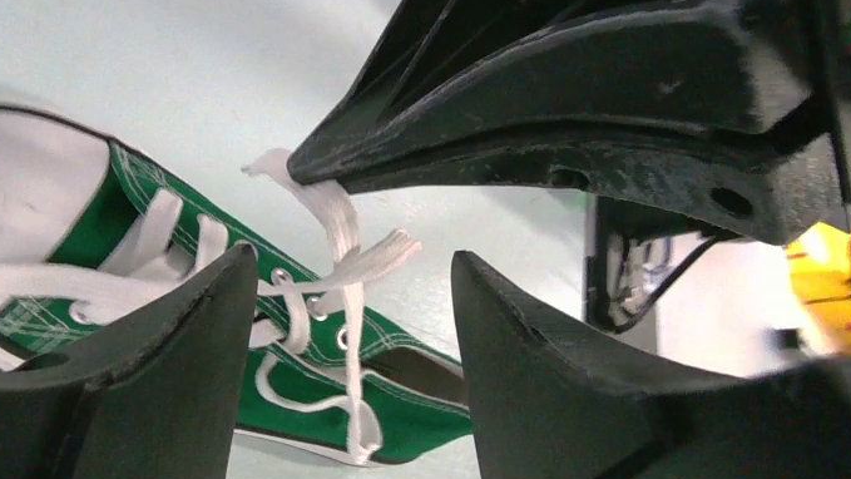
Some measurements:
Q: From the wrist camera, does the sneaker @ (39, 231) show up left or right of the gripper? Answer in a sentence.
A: The side of the gripper that the sneaker @ (39, 231) is on is the left.
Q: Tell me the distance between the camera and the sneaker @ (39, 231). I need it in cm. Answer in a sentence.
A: Along the camera's viewing axis, the sneaker @ (39, 231) is 17.3 cm out.
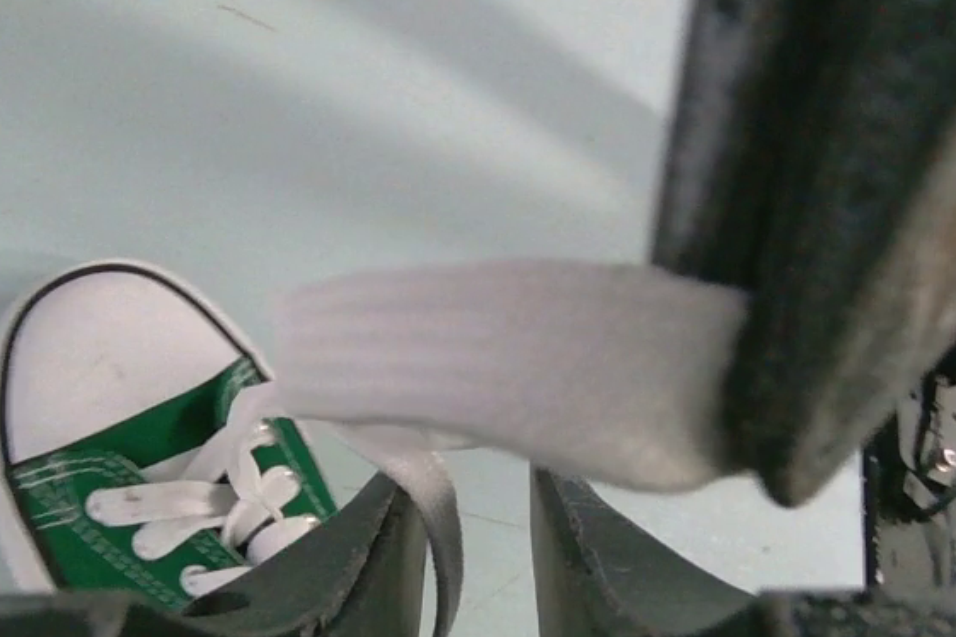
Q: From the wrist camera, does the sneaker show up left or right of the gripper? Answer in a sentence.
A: The side of the gripper that the sneaker is on is the left.
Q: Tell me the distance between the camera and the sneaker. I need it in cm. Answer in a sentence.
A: Along the camera's viewing axis, the sneaker is 21.8 cm out.
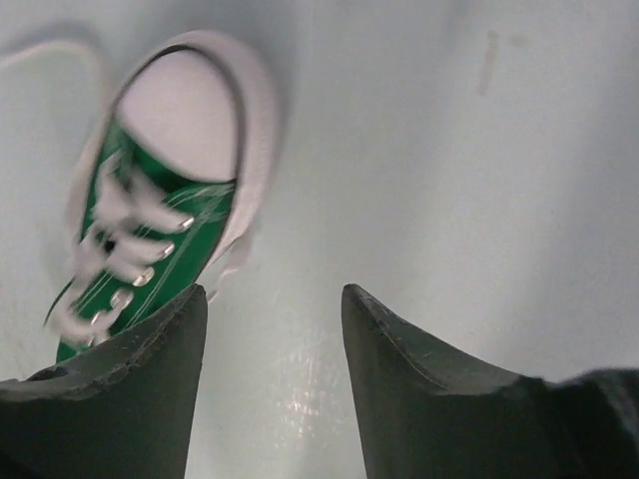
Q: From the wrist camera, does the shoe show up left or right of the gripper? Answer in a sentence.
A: The side of the gripper that the shoe is on is the left.
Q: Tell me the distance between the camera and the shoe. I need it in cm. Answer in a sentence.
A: Along the camera's viewing axis, the shoe is 20.2 cm out.
